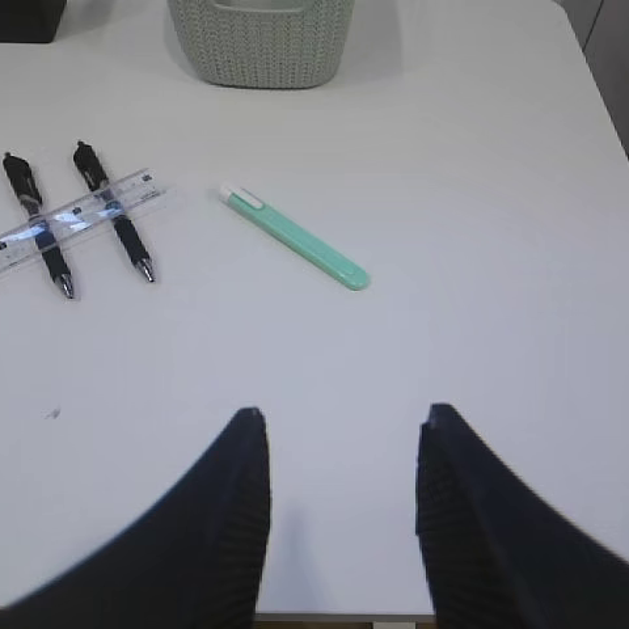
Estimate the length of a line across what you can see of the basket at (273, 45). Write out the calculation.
Physical size ≈ 13.1 cm
Edges: (181, 44), (343, 44)
Apparent size = 343 - 181 = 162 px
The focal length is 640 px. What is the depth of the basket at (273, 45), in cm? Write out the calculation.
Distance = focal length · physical size / apparent size = 640 · 13.1 / 162 = 51.8 cm
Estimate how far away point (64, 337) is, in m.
0.38
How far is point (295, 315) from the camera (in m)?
0.40
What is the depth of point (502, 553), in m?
0.07
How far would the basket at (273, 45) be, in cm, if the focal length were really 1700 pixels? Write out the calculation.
Distance = focal length · physical size / apparent size = 1700 · 13.1 / 162 = 137.5 cm
